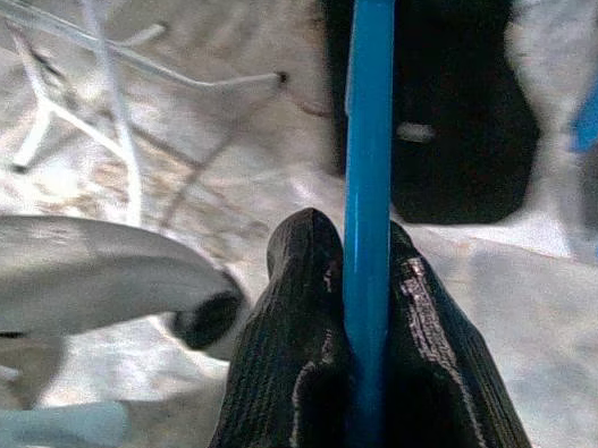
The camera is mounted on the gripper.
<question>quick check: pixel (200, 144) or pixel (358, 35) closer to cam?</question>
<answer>Pixel (358, 35)</answer>
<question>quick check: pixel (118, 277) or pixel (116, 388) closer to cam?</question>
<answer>Pixel (118, 277)</answer>
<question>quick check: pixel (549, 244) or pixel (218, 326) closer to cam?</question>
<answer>Pixel (218, 326)</answer>
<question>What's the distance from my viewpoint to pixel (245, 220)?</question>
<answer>About 99.9 centimetres</answer>
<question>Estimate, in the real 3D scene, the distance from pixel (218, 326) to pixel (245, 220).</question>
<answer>About 49.0 centimetres</answer>
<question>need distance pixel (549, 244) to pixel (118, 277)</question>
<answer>About 72.2 centimetres</answer>
